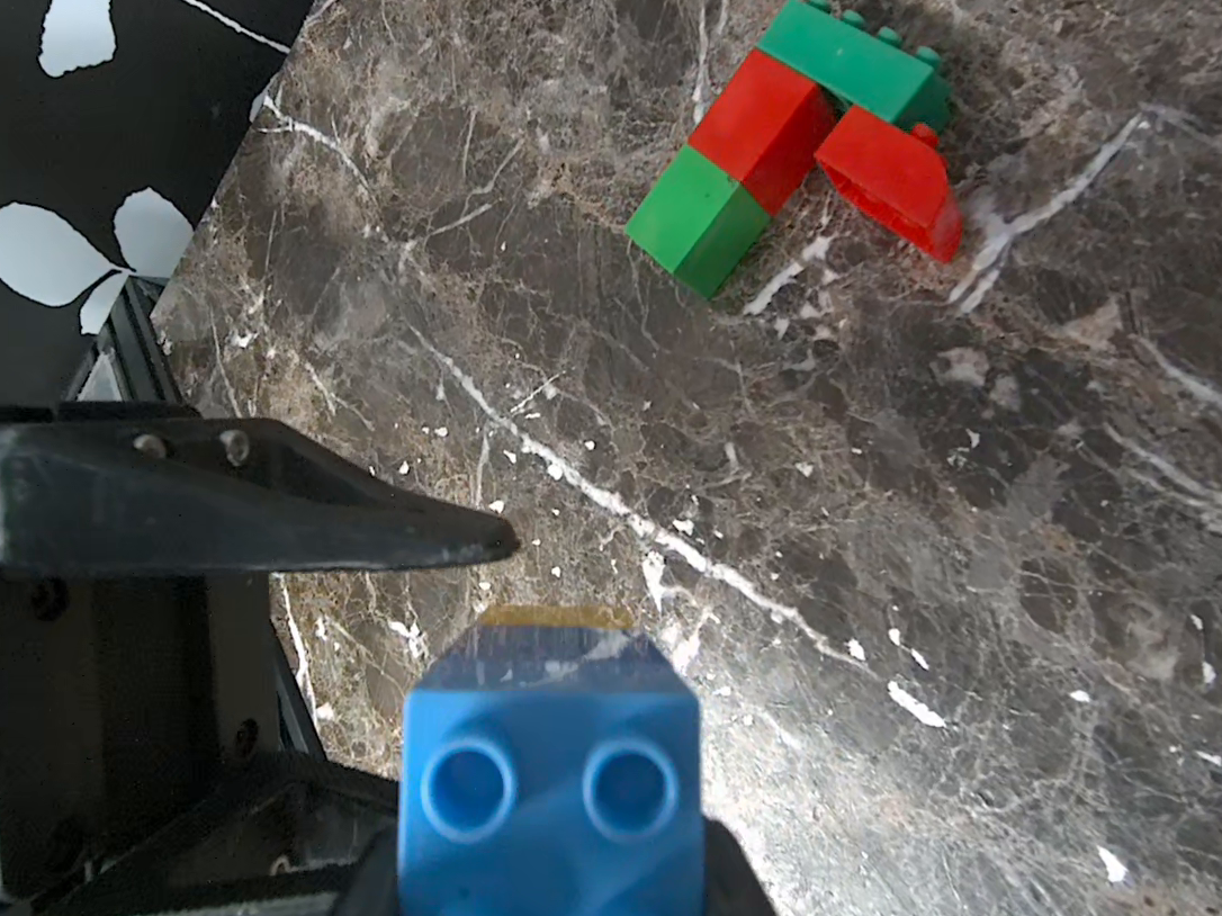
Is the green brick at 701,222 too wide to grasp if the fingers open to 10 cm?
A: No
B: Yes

A

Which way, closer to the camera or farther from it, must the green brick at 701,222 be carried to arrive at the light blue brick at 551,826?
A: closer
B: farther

A

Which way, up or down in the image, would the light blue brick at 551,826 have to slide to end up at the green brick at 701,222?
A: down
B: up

B

